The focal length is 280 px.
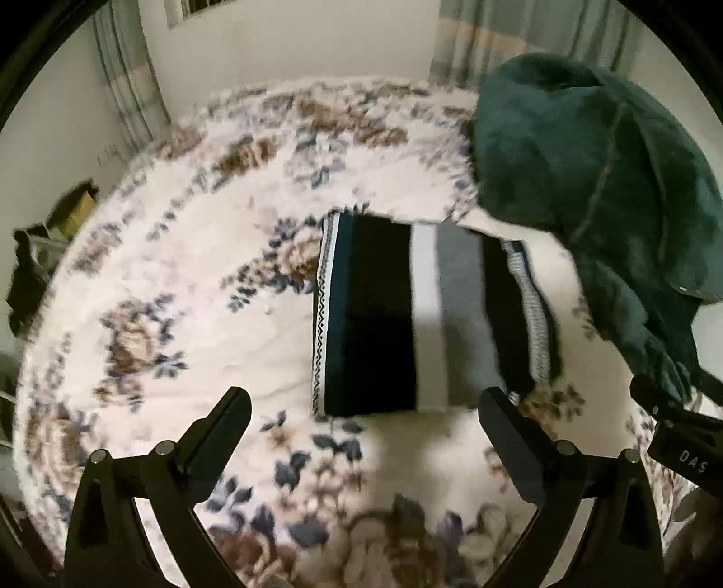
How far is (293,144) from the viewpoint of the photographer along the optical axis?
1.811 feet

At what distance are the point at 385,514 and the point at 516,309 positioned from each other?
29.3 centimetres

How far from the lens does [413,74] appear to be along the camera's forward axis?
88.3 centimetres

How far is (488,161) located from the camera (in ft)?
1.38

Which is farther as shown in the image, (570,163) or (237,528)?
(570,163)

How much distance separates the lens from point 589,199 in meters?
0.35

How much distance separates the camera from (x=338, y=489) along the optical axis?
26.1 centimetres

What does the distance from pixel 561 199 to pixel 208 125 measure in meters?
0.96

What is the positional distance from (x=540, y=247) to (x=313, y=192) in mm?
429

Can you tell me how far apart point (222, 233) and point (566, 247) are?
64.0 centimetres

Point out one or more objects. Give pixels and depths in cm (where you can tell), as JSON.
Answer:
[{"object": "floral blanket", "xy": [180, 294], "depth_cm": 36.6}, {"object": "dark green fleece garment", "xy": [610, 190]}, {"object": "small folded garment", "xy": [406, 316], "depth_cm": 28.2}]

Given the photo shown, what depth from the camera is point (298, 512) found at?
24.2 cm

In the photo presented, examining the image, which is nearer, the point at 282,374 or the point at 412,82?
the point at 282,374

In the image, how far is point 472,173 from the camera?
516 millimetres

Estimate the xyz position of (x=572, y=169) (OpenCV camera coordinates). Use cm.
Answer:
(37.9, -24.7, 34.9)

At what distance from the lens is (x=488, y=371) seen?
27.5 cm

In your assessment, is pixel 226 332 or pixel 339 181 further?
pixel 339 181

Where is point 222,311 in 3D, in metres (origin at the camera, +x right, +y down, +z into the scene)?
(-0.194, 0.006, 0.354)
